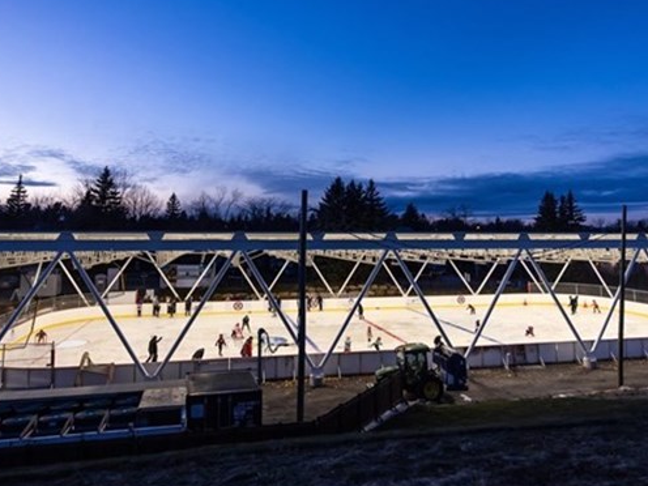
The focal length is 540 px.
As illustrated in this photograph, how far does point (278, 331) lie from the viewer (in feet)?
111

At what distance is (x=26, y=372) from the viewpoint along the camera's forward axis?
20683 millimetres

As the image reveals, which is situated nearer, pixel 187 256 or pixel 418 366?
pixel 418 366

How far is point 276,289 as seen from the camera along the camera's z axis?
51190mm

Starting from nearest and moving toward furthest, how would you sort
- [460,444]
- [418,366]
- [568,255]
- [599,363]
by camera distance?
[460,444]
[418,366]
[599,363]
[568,255]

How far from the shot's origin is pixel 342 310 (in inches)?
1664

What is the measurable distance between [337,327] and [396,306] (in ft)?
36.5

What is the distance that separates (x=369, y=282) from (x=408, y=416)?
6832 mm

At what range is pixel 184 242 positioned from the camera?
22350 millimetres

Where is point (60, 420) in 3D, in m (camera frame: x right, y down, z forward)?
(-6.98, 4.68, 14.50)

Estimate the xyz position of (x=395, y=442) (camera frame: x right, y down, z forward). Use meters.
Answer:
(1.72, 4.82, 13.41)

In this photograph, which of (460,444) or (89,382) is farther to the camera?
(89,382)

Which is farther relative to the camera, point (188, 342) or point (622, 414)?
point (188, 342)

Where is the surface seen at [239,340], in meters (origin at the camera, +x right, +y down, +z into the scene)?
(-4.77, 5.48, 30.78)

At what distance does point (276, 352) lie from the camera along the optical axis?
91.6 feet

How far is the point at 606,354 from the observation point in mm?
27293

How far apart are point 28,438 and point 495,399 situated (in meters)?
15.4

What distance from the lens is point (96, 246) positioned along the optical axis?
20428 millimetres

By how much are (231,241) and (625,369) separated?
63.0 ft

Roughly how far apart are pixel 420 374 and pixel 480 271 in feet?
173

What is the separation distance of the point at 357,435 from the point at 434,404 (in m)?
6.49

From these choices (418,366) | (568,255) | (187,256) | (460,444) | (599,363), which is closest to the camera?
(460,444)

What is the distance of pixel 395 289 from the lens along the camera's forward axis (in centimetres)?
5265
